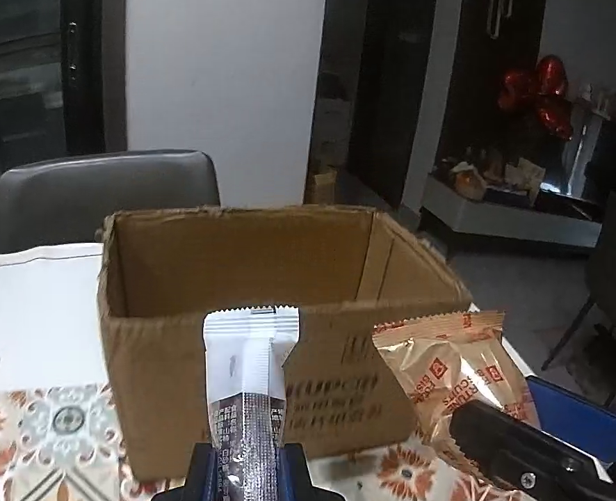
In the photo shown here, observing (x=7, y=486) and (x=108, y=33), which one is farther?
(x=108, y=33)

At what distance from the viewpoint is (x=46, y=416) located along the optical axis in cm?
29.7

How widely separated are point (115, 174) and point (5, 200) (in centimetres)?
18.4

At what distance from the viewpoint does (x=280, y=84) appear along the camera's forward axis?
1.305m

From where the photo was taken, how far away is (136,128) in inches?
47.90

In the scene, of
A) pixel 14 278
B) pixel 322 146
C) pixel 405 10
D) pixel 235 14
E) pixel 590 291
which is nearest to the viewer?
pixel 14 278

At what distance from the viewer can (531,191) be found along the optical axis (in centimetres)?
241.7

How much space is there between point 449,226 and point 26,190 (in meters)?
2.250

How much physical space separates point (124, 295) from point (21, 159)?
125.0 cm

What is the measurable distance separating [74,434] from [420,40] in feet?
9.514

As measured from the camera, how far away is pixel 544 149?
2608 millimetres

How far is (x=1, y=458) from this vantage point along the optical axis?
24.7 centimetres

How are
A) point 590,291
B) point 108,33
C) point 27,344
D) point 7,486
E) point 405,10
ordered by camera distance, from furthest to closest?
point 405,10 → point 590,291 → point 108,33 → point 27,344 → point 7,486

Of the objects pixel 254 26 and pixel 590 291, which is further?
pixel 590 291

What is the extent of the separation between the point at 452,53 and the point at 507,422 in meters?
2.586

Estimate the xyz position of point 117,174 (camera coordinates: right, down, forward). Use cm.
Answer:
(-28.9, -13.0, 61.5)

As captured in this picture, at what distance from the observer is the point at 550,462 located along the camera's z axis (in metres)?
0.096

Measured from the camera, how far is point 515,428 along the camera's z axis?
11.3 cm

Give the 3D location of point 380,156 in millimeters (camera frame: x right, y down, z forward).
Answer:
(556, -721, 3179)

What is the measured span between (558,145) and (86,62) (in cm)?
293.8

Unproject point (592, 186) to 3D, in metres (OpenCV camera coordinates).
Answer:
(2.343, -0.668, 2.957)

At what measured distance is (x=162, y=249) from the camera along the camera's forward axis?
1.087ft

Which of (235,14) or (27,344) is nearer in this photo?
(27,344)
